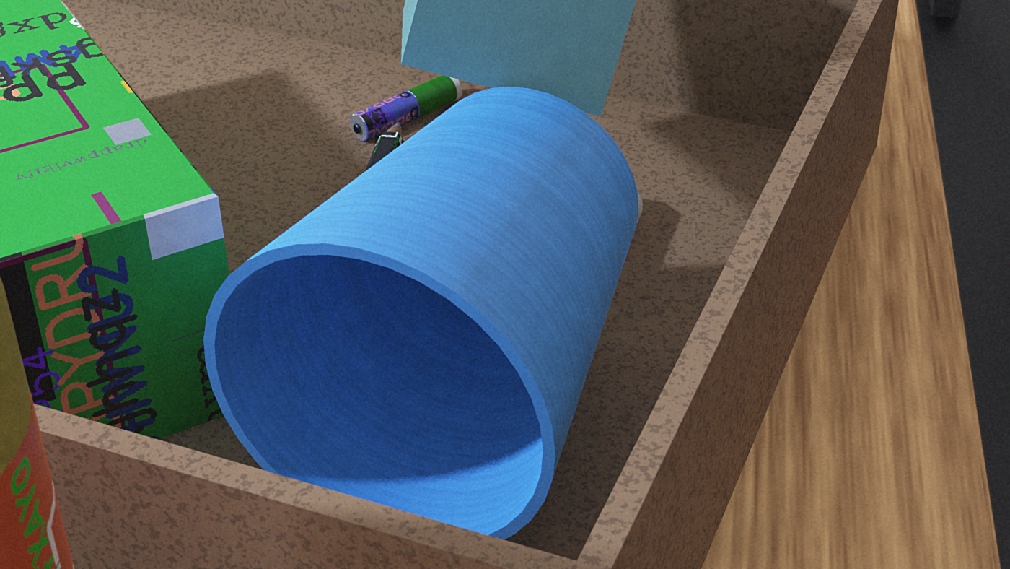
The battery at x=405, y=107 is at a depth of 56 centimetres.
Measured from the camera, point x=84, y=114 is 43 centimetres away.
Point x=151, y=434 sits 43 centimetres from the camera.
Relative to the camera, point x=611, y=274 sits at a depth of 41 centimetres.
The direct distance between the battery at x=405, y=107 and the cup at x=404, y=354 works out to 15 centimetres.
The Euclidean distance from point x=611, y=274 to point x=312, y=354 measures 8 centimetres.
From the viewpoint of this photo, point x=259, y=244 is 51 centimetres away.
